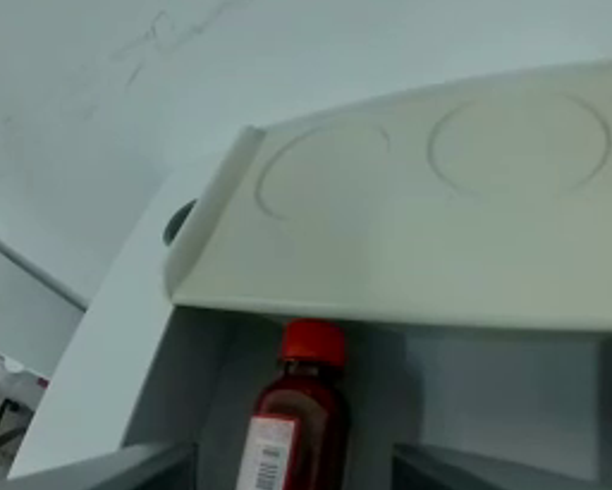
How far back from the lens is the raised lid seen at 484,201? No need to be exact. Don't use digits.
Thirteen centimetres.
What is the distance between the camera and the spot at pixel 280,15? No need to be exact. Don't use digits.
Twenty-eight centimetres.
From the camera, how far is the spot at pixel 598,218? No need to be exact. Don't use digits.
Eleven centimetres.
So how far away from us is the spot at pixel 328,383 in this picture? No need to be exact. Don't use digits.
Fifteen centimetres.
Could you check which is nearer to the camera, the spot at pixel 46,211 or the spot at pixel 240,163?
The spot at pixel 240,163.
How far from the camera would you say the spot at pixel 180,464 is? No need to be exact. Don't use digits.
Eight centimetres.
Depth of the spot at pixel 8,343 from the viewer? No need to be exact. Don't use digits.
Eighty-eight centimetres.
